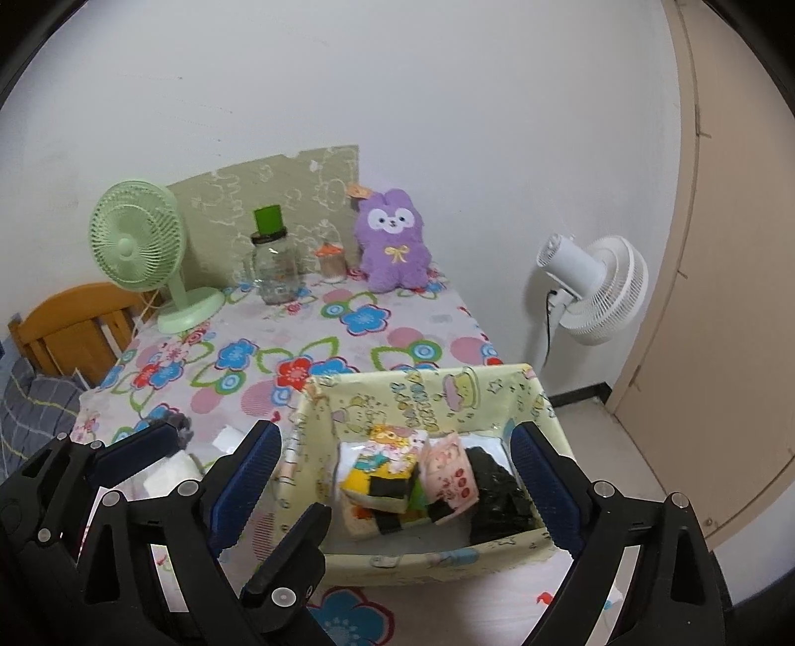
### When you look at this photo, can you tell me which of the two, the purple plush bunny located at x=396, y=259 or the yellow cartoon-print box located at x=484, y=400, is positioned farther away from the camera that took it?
the purple plush bunny

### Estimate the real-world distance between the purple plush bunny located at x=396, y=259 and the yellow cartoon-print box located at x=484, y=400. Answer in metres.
~0.362 metres

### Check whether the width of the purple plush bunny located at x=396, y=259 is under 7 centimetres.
no

